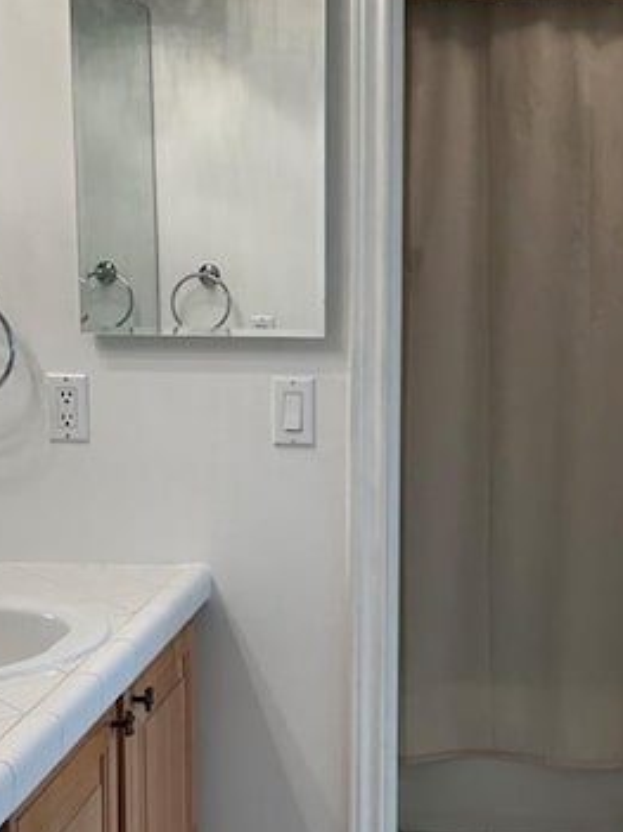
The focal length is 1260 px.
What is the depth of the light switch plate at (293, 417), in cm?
213.7
